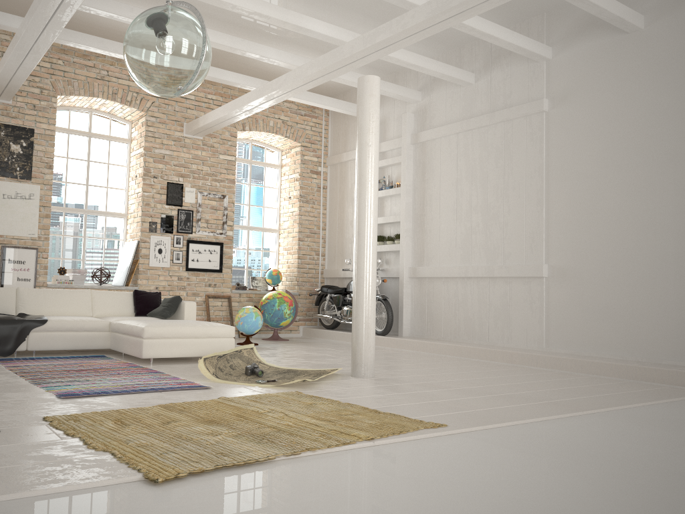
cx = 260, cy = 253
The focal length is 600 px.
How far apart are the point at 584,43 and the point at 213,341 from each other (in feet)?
19.9

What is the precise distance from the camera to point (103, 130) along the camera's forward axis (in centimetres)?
1021

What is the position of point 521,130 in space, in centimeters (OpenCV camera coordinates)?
(366, -174, 837)

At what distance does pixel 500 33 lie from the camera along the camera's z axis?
7473 mm

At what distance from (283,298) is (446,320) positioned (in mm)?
2697

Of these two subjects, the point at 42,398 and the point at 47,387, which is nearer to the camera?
the point at 42,398

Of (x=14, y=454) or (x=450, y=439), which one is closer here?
(x=14, y=454)

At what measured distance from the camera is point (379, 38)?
20.6ft

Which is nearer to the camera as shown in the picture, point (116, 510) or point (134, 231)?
point (116, 510)

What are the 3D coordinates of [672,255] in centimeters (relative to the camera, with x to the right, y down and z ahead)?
(463, 2, 669)

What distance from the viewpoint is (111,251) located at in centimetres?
1020

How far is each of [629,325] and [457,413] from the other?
13.2ft

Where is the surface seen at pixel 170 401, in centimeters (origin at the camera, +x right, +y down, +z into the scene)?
(-67, 109, 441)

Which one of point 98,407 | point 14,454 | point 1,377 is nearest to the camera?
point 14,454

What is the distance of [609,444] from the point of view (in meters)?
3.60

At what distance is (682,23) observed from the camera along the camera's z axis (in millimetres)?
6749

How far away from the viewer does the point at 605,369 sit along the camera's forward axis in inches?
262

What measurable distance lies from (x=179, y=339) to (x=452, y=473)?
4.15m

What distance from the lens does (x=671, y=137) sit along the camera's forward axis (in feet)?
22.2

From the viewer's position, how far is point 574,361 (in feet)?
22.8

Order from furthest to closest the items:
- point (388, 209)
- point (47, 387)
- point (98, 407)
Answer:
1. point (388, 209)
2. point (47, 387)
3. point (98, 407)

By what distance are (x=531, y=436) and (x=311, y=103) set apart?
7.56 m

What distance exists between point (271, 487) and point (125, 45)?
240 centimetres
